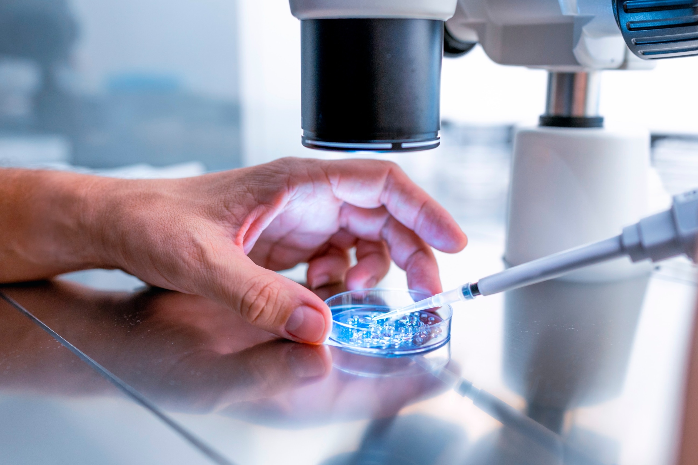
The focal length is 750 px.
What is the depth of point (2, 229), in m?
0.41
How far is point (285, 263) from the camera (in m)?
0.44
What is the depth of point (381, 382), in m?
0.30
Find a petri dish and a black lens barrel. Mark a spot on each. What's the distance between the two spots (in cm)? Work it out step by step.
Petri dish: pixel (389, 329), depth ≈ 34.1 cm
Black lens barrel: pixel (370, 83), depth ≈ 28.4 cm
Difference across the image ≈ 10.1 cm
Depth difference = 34.1 − 28.4 = 5.7 cm
Total distance = √(difference across the image² + depth difference²) = √(10.1² + 5.7²) = 11.6 cm
